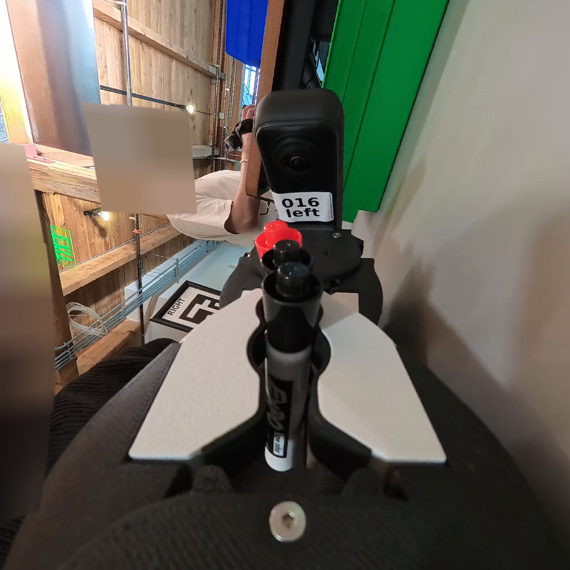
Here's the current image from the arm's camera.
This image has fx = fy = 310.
Query: Find the distance between the black marker seen at (287,379) and the distant person seen at (210,202). In mm, please. Digits only.
Result: 1057
Query: In three-dimensional space, how far apart are the green panel seen at (391,64) and pixel (447,154)? In mm, please. Digits only.
Result: 200
Query: Identify whichever of the green panel seen at (391,64) and pixel (40,68) lies farther from the camera.
Result: pixel (40,68)
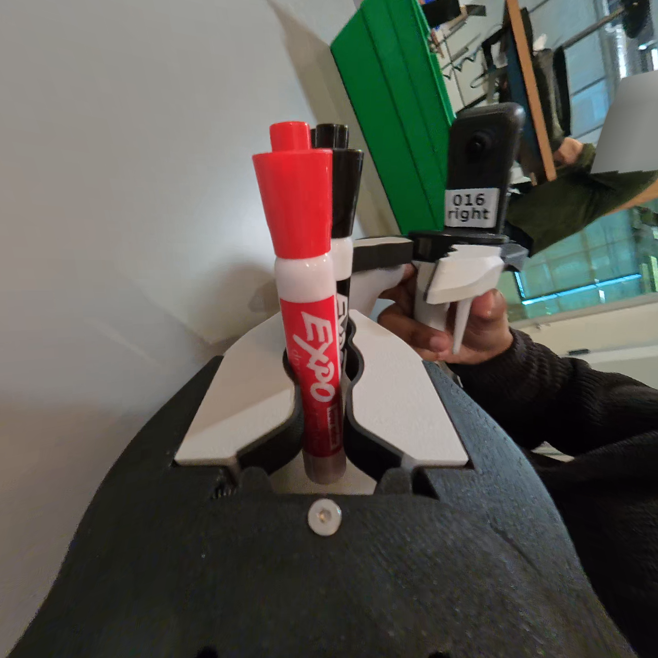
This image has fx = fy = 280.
Query: Find the distance between the green bin seen at (391,107) and the white table seen at (107,178). In mm, please. Digits only.
Result: 368
Query: In three-dimensional space, how far apart are the red dry-erase marker seen at (302,284) and pixel (175,47)? In mm, please. Digits only.
Result: 192
Query: Identify whichever of the red dry-erase marker seen at (302,284) and the white table seen at (107,178) lies farther from the camera.
Result: white table
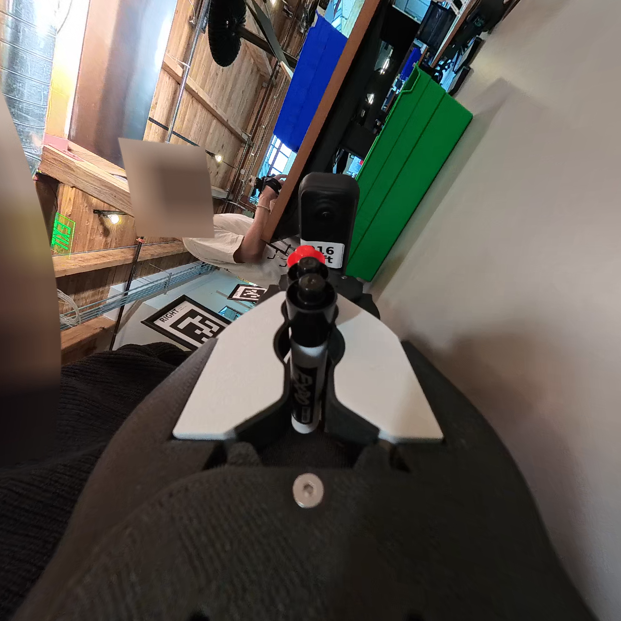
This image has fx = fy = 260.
Query: Find the distance between pixel (155,12) and the black marker seen at (307,369). In mm, please. Digits only.
Result: 2835
Query: In three-dimensional space, how far apart are pixel (320,294) and the seated person seen at (228,242)? In mm, please. Digits only.
Result: 1036
Query: Identify whichever of pixel (208,53) and the seated person seen at (228,242) lies farther from the camera.
Result: pixel (208,53)
